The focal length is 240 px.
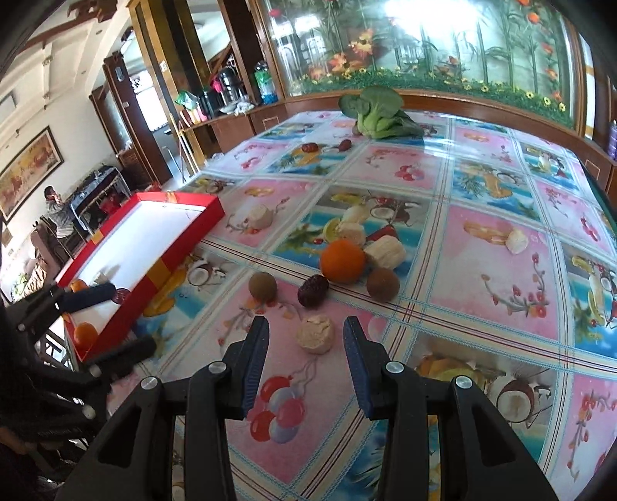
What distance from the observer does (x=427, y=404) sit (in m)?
0.06

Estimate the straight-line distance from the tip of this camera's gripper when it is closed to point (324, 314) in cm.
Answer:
4.0

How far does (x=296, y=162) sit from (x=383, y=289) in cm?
29.1

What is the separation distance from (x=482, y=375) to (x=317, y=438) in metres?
0.11

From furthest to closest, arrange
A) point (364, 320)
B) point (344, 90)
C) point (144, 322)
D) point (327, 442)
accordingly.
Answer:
point (344, 90)
point (144, 322)
point (364, 320)
point (327, 442)

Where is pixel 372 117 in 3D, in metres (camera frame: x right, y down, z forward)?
(0.117, -0.251, 0.351)

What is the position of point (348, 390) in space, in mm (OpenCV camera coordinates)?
(25, 78, 126)

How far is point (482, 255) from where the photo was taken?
0.17 m

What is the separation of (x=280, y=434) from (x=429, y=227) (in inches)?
8.16

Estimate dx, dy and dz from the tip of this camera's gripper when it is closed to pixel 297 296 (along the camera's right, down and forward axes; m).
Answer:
(-0.007, -0.011, 0.042)

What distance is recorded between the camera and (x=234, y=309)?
0.19 meters

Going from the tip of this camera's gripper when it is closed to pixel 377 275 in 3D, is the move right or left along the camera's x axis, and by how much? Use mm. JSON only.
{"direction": "right", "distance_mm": 47}

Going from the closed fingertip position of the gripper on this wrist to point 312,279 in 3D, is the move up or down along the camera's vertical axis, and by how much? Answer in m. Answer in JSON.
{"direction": "up", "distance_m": 0.023}

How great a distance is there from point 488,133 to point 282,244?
0.47m

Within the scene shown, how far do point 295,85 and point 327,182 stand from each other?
4.451ft

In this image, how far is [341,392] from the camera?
0.13 metres

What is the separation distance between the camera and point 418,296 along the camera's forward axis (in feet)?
0.52

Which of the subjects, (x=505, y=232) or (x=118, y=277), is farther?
(x=118, y=277)

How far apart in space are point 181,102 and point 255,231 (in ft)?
6.56

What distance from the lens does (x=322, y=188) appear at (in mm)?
288

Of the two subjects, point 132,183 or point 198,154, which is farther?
point 132,183

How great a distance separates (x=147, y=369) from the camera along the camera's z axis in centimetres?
15.9

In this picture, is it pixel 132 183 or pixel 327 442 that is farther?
pixel 132 183

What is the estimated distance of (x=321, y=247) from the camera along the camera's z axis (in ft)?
0.71

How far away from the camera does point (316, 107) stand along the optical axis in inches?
46.99

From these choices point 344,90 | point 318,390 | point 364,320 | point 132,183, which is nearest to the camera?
point 318,390

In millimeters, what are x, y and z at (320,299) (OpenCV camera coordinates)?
(10, 27, 167)
